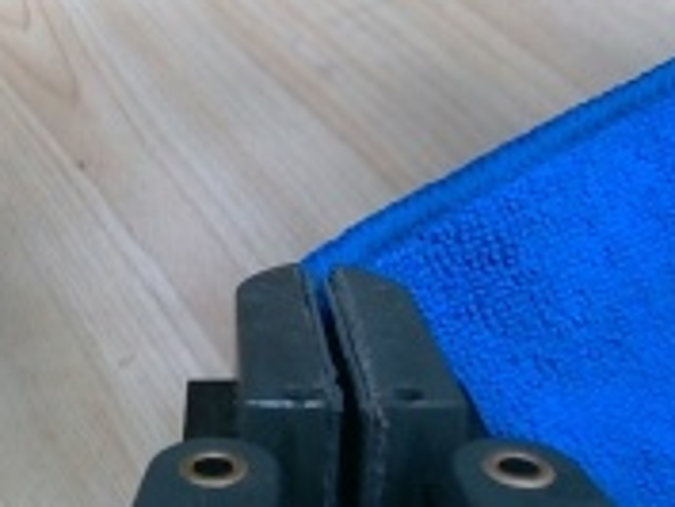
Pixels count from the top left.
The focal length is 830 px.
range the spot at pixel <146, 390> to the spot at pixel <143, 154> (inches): 3.0
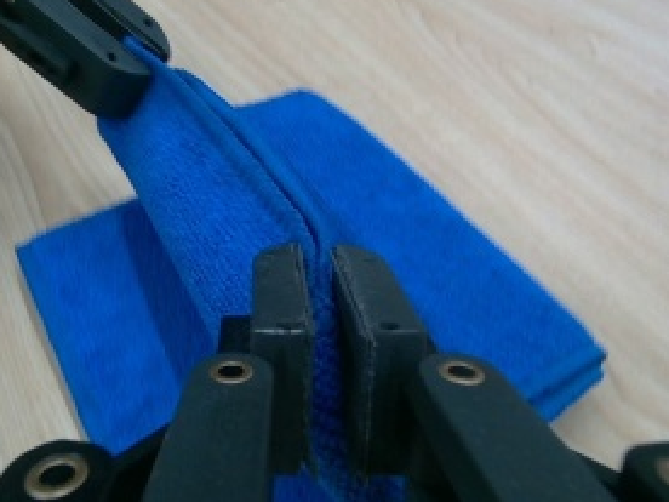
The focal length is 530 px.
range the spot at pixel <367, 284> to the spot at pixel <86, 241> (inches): 5.4
